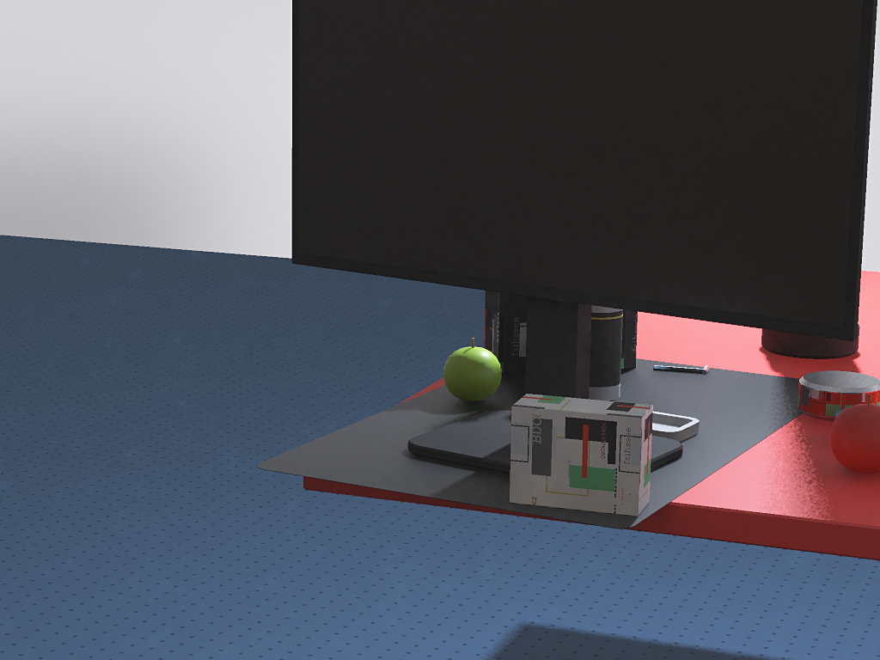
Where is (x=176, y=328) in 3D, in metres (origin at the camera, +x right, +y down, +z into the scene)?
(-0.769, -0.004, 5.781)

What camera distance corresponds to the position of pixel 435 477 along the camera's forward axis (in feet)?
5.786

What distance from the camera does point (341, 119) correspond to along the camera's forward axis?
1.919m

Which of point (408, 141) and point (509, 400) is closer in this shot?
point (408, 141)

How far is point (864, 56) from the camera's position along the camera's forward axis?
160.9 centimetres

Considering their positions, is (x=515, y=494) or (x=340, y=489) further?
(x=340, y=489)

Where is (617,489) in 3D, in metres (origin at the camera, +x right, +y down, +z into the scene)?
(0.148, 0.133, 1.657)

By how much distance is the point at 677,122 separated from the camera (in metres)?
1.714

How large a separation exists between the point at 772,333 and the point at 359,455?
0.658 metres

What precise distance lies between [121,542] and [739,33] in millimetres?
2400

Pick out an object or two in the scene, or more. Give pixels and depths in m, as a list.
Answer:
- hex key (681, 369): 2.189 m
- box (581, 454): 1.661 m

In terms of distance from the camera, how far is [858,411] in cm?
178.5

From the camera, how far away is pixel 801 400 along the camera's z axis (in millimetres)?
2009

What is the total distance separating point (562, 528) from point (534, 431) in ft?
7.532

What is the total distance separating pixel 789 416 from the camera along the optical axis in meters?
2.003

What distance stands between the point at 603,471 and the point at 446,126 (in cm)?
38.7

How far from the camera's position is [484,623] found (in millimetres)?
3403

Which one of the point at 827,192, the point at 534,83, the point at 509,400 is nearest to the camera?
the point at 827,192
